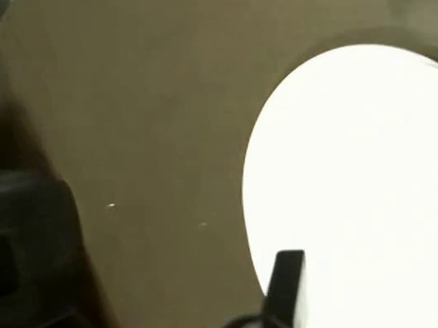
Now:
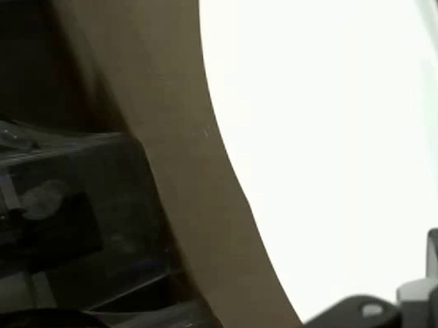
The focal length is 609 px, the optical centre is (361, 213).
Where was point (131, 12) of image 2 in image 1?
[100, 71]
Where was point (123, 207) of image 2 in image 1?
[42, 248]
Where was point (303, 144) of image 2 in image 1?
[349, 253]
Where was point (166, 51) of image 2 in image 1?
[148, 120]
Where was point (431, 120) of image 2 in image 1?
out of view
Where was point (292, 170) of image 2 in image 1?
[329, 270]
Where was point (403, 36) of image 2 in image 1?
out of view
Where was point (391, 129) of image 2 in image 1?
out of view
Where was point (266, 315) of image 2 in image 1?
out of view
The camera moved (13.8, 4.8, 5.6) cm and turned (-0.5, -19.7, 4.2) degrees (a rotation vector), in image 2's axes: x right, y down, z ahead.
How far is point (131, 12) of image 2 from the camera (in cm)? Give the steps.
Same point in image 1: (100, 71)
Lens distortion: small
With the camera's turn undone = (100, 71) rotated by (0.5, 19.7, -4.2) degrees = (315, 88)
Disparity in x = 315 - 131 = 184 px
Pixels from centre = 315 - 361 = -46 px
Depth = (focal length * move right - pixels from centre * move ahead) / disparity = (609 * 13.8 - (-46) * 5.6) / 184 = (8404.2 - (-257.6)) / 184 = 8661.8 / 184 = 47.1 cm
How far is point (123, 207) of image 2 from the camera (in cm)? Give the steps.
Same point in image 1: (42, 248)
Lens distortion: small
With the camera's turn undone = (42, 248) rotated by (0.5, 19.7, -4.2) degrees = (279, 253)
Disparity in x = 279 - 123 = 156 px
Pixels from centre = 279 - 361 = -82 px
Depth = (focal length * move right - pixels from centre * move ahead) / disparity = (609 * 13.8 - (-82) * 5.6) / 156 = (8404.2 - (-459.2)) / 156 = 8863.4 / 156 = 56.8 cm
